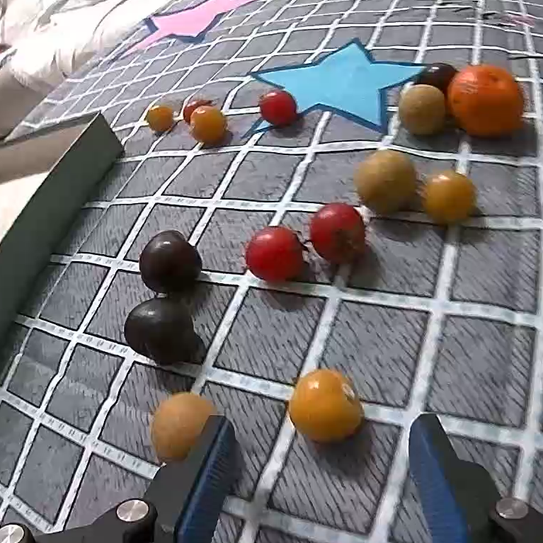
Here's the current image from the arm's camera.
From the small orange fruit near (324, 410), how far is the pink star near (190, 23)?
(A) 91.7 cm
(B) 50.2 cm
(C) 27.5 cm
(B) 50.2 cm
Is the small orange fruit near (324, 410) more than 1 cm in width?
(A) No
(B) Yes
(B) Yes
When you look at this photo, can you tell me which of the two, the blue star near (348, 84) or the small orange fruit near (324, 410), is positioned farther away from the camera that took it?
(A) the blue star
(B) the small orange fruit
(A) the blue star
